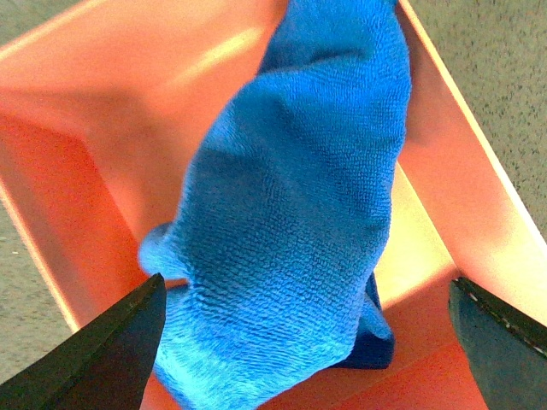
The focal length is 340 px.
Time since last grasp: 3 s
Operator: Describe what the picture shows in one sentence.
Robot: A crumpled blue cloth lies in an orange-pink bin on a speckled surface, with dark gripper fingers at the lower corners.
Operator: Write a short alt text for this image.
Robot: Blue cloth in an orange-pink bin
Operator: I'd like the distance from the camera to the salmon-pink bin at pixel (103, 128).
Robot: 30.0 cm
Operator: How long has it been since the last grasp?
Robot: It has been 3 seconds since the last grasp.
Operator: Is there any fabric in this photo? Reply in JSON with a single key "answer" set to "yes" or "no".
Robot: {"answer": "yes"}
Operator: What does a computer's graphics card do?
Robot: A graphics card processes and produces the images that are shown on the screen.
